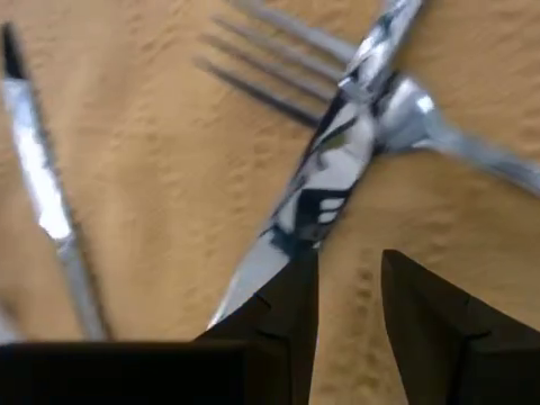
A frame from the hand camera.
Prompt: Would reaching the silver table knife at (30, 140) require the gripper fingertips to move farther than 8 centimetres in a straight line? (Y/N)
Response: Y.

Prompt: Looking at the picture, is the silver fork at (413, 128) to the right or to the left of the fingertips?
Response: Right.

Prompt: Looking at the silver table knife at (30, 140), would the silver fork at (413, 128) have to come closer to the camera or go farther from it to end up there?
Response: Farther.

